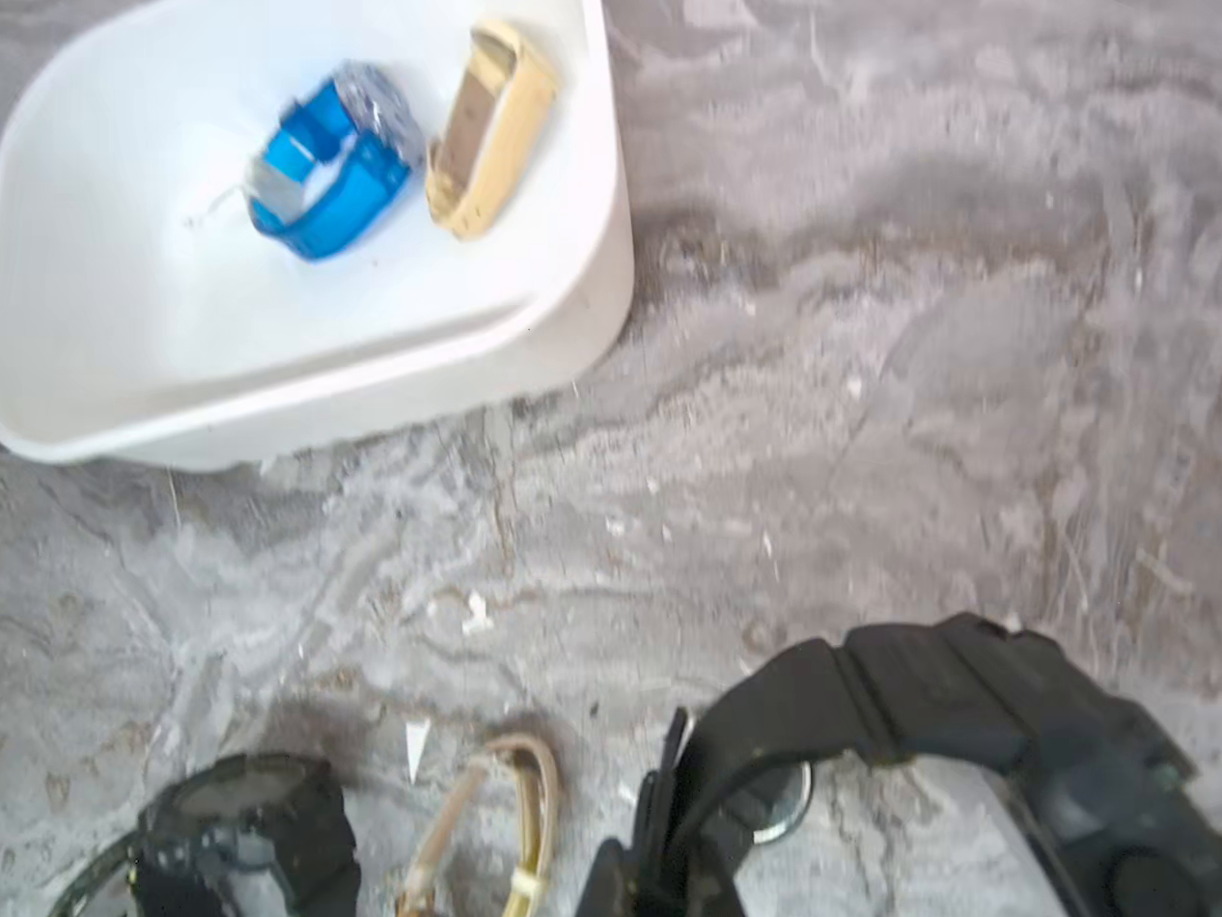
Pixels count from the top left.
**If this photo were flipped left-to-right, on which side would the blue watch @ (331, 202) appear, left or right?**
Right.

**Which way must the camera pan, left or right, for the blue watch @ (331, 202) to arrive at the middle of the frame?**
Left.

